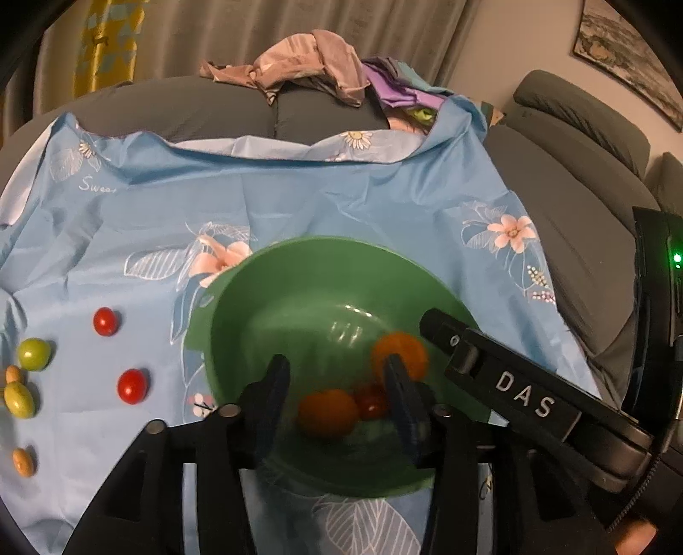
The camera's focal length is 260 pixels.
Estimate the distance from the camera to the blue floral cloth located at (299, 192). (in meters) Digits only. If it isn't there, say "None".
0.418
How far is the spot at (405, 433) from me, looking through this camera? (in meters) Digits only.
0.074
